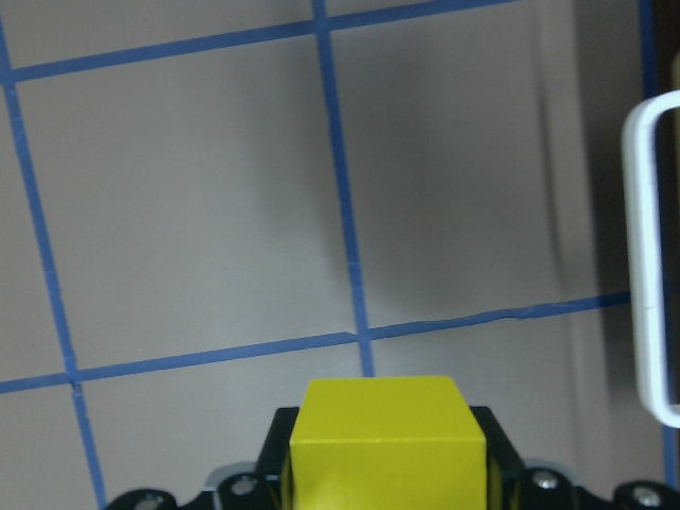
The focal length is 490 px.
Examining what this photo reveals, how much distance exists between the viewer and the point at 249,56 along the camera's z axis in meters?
0.37

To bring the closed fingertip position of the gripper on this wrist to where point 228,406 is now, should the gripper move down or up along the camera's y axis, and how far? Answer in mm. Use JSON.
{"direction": "down", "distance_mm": 67}

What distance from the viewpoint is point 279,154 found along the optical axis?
38.3cm

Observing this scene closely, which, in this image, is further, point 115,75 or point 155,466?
point 155,466

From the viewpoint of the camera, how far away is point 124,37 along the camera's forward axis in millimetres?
370

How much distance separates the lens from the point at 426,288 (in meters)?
0.40

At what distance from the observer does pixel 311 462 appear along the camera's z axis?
129 mm

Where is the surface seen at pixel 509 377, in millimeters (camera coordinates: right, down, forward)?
(138, 100, 410)

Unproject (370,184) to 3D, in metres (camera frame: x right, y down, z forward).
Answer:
(0.022, -0.057, 0.387)

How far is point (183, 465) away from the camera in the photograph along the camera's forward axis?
418 millimetres

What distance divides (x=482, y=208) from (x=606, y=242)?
0.10 metres

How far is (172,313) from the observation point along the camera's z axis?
0.40m

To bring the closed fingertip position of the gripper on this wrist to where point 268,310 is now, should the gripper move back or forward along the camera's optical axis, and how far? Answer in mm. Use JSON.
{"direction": "forward", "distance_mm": 240}

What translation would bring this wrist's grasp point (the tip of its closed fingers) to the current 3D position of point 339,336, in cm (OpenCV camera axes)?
(-1.5, 0.7, 24.3)

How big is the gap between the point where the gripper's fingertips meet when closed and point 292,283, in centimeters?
24.5

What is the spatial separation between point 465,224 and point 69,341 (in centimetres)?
33.4

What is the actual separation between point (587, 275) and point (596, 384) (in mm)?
93

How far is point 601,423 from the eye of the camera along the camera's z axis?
41.6cm

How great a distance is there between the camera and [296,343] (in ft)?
1.32

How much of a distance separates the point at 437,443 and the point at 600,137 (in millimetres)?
342

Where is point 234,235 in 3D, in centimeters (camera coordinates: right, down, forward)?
(-8.6, -1.7, 39.1)

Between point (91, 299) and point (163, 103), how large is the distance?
6.52 inches

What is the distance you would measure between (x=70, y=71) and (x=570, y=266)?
418 millimetres

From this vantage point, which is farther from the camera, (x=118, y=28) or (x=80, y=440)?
(x=80, y=440)

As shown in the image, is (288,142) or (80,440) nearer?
(288,142)
